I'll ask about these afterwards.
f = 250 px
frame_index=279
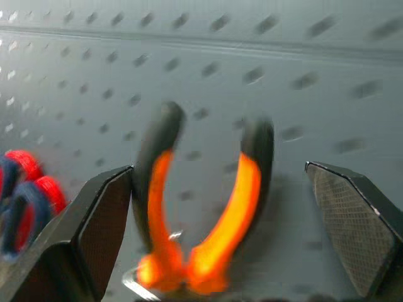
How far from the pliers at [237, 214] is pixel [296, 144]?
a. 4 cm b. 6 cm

a

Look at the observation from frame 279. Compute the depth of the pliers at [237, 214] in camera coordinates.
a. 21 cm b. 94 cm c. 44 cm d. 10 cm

d

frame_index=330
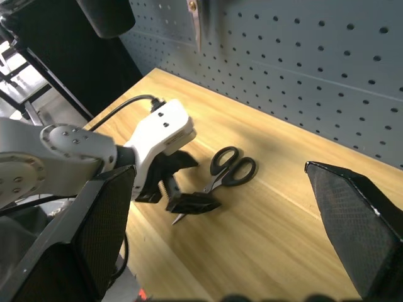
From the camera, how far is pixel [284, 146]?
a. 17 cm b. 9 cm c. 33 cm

c

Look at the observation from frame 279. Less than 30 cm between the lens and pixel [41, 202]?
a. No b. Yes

b

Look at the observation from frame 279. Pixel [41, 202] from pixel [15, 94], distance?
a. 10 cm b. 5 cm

a

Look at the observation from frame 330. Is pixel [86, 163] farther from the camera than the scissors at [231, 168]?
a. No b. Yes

a

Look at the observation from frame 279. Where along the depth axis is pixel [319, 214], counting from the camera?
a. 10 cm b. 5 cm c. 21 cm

a

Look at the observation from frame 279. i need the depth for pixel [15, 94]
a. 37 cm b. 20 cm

b

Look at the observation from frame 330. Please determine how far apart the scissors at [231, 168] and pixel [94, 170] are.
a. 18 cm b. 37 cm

a

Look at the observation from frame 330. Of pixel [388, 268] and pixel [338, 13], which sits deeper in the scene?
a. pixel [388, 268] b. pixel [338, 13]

b

